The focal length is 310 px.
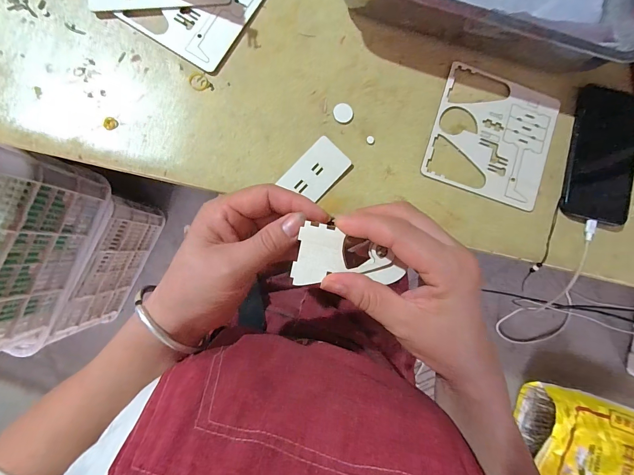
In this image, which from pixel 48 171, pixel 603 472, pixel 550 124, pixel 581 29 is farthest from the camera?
pixel 603 472

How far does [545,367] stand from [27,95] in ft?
5.148

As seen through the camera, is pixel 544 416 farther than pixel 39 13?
Yes

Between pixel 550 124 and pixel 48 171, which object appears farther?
pixel 48 171

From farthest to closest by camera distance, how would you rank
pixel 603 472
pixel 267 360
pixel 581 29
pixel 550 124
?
pixel 603 472
pixel 550 124
pixel 581 29
pixel 267 360

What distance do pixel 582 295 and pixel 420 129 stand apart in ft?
3.815

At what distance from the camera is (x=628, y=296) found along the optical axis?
110.8cm

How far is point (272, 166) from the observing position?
0.338 meters

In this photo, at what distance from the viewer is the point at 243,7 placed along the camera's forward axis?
1.135 ft

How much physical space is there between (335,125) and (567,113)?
286 millimetres

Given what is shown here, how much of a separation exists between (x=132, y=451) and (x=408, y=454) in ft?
0.533

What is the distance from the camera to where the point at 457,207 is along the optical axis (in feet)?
1.166

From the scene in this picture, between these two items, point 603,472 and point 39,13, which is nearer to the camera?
point 39,13

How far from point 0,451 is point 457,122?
1.719 feet

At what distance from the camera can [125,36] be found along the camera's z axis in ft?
1.102

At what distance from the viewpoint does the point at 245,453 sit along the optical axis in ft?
0.594

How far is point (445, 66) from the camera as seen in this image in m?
0.365

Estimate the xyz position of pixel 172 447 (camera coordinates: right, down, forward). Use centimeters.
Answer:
(-8.2, 12.0, 17.6)

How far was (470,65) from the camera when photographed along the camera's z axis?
14.46 inches

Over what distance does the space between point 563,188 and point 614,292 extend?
3.645ft

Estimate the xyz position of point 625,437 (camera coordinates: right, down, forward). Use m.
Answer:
(1.047, 0.680, 1.049)

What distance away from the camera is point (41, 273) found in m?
0.626

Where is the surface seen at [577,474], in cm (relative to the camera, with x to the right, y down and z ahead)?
(85.9, 78.2, 101.7)
